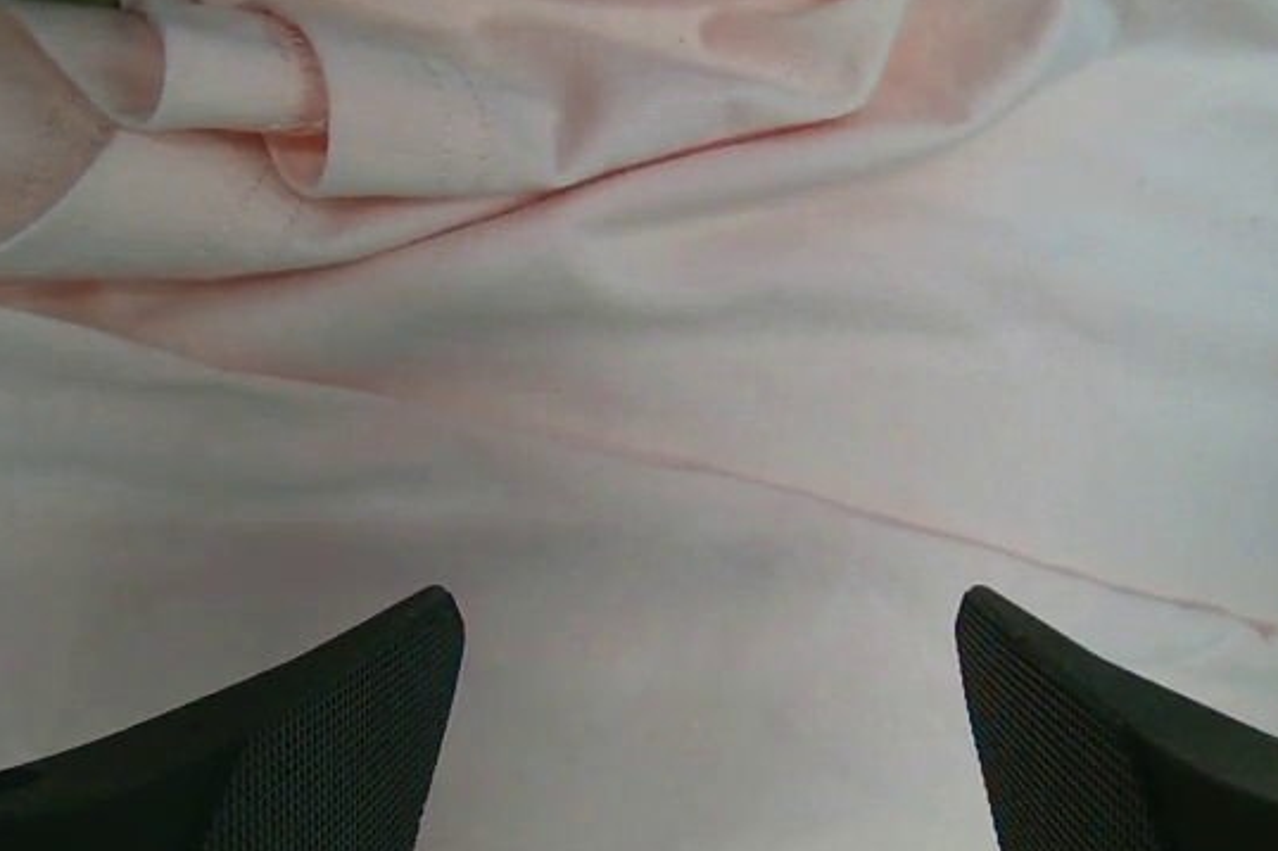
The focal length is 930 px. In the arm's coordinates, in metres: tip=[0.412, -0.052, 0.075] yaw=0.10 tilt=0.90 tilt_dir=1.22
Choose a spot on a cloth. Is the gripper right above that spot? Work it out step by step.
Cloth: at (718, 288)
Spot straight below the gripper: (585, 559)
Error right in the picture ≈ 0.031 m
Error up in the picture ≈ 0.058 m
Picture right, in the arm's axes = (cos(yaw), sin(yaw)) = (cos(0.10), sin(0.10)) = (0.995, 0.100)
Picture up, in the arm's axes = (-sin(yaw), cos(yaw)) = (-0.100, 0.995)
Move = error right · picture right + error up · picture up = 0.031 · (0.995, 0.100) + 0.058 · (-0.100, 0.995) = (0.025, 0.061) m
Target = tip + move = (0.412, -0.052) + (0.025, 0.061) = (0.437, 0.009) m
Length of the move = √(0.025² + 0.061²) = 0.066 m
Lined up (within 0.02 m)? 0.066 ≥ 0.02, so no
